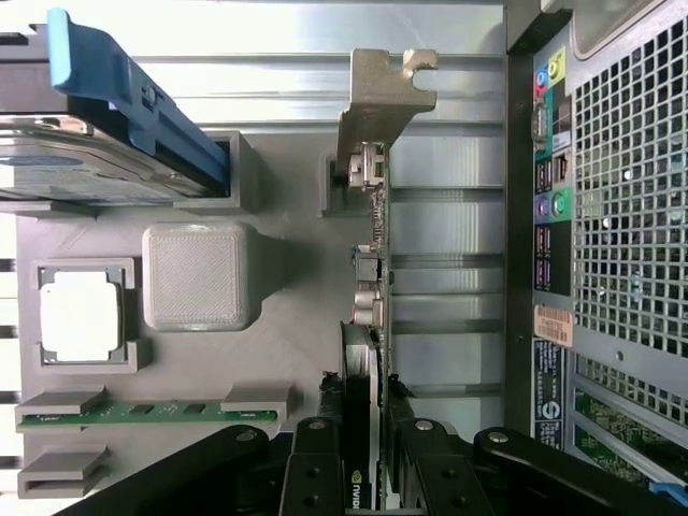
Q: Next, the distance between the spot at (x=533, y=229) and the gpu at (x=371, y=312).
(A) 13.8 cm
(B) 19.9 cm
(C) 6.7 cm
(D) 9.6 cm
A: A
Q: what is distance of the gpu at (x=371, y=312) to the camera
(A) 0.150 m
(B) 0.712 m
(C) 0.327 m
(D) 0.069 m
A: A
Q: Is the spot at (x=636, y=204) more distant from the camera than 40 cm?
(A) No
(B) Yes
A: A
